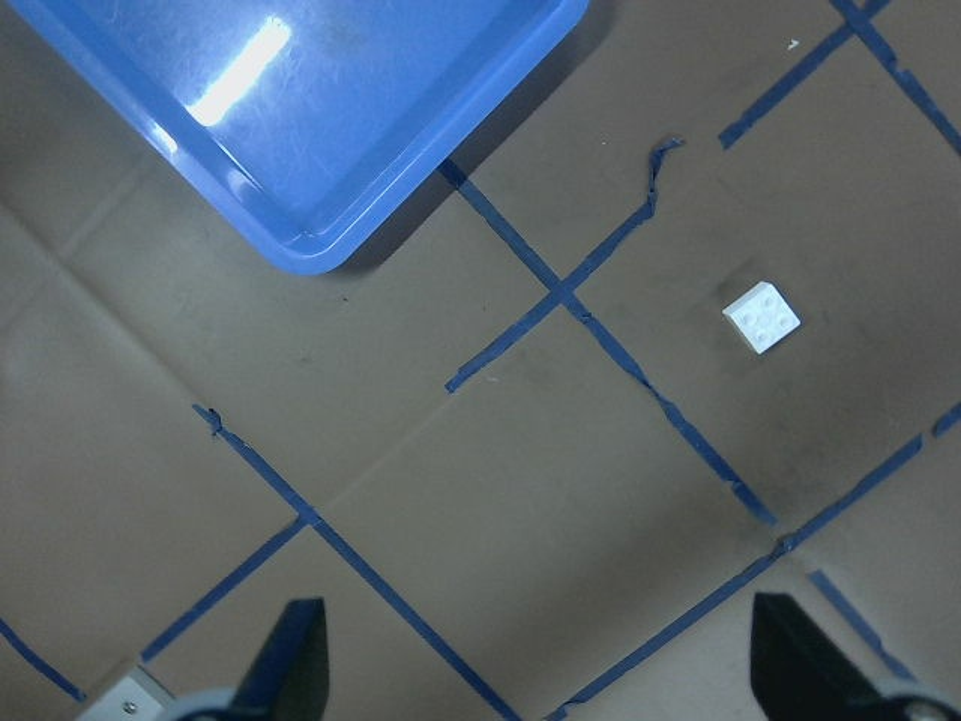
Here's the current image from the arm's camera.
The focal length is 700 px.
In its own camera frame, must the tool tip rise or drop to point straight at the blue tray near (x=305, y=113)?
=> up
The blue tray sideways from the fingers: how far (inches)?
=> left by 5.0
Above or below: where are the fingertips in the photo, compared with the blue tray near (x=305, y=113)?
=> below
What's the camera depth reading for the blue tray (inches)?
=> 17.7
